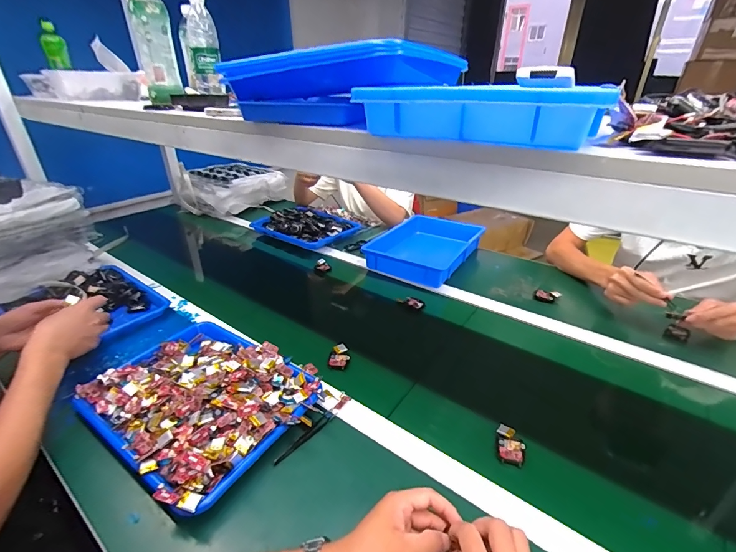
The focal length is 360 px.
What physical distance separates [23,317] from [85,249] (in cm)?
36.0

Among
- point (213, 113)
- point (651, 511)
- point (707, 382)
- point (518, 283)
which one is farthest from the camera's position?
point (518, 283)

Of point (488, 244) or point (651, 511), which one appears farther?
point (488, 244)

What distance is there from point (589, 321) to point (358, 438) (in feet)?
1.99

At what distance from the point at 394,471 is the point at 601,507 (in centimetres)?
26.7

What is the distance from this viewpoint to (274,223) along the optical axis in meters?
1.19

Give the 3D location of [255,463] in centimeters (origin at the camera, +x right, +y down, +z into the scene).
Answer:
(-15.0, 25.1, 48.3)

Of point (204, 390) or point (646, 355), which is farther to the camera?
point (646, 355)

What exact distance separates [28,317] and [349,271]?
813 millimetres

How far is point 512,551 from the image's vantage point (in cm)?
32.8

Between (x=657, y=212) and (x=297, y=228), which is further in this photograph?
(x=297, y=228)

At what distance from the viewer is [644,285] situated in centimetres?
71.1

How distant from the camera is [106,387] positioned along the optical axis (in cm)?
57.6

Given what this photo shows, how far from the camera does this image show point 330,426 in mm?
548

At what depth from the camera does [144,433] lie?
491 mm

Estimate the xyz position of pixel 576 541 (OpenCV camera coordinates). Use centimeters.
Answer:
(24.9, 31.8, 43.3)

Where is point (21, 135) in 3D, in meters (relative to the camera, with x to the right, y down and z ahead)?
(-0.965, -0.391, 1.006)

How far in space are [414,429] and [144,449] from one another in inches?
14.78

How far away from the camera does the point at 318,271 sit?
1012 millimetres

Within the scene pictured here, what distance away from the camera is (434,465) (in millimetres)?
507

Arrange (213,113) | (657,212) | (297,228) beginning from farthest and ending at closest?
(297,228) > (213,113) > (657,212)

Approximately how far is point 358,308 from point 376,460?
86.9cm

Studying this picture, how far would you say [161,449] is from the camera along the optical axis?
18.34 inches
